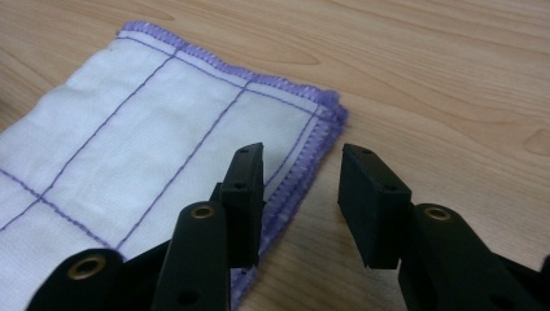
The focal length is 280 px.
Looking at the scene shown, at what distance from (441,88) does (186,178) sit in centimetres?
12.7

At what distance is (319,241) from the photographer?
0.11 meters

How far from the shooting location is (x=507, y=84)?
0.442 ft

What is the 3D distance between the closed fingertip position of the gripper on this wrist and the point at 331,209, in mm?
21

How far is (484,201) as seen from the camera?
11.0 centimetres

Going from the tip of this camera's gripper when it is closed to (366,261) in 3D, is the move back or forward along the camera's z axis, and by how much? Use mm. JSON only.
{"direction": "back", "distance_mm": 37}

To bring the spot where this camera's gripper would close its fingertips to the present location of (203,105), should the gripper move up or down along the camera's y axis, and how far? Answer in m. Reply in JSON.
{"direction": "up", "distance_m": 0.030}

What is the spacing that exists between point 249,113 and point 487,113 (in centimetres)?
10.9

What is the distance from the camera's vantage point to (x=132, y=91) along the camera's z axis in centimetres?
13.7

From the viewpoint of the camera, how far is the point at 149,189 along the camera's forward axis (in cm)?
11.6

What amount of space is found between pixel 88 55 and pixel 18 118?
51 millimetres

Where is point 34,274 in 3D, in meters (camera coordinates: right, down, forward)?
(-0.077, 0.038, 0.090)

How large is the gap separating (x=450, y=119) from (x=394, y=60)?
42 mm

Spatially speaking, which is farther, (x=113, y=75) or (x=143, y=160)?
(x=113, y=75)

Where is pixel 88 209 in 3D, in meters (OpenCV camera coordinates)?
(-0.076, 0.022, 0.115)

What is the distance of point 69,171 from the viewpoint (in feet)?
0.40

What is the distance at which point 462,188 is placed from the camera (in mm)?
113

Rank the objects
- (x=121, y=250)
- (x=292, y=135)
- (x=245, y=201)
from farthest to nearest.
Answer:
(x=292, y=135) > (x=121, y=250) > (x=245, y=201)

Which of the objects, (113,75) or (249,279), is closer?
(249,279)

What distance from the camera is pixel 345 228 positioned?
11.0cm

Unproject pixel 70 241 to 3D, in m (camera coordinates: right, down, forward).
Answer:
(-0.071, 0.030, 0.098)

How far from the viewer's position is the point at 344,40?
0.514ft

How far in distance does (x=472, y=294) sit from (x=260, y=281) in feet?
0.24

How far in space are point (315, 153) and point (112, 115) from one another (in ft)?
0.31

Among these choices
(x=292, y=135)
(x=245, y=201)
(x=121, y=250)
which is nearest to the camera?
(x=245, y=201)

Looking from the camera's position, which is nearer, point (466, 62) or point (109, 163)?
point (109, 163)

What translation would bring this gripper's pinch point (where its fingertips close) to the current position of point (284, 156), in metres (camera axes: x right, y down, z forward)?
(-0.004, -0.006, 0.010)
